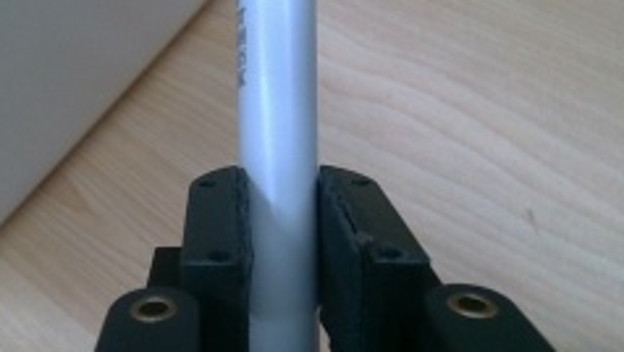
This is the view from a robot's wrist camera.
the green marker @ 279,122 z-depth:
9.8 cm
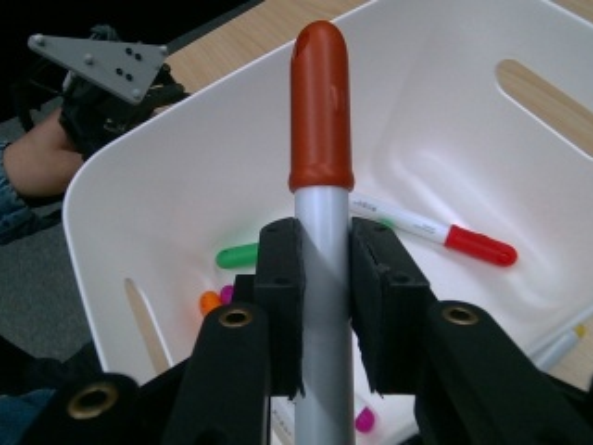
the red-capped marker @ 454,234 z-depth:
27.9 cm
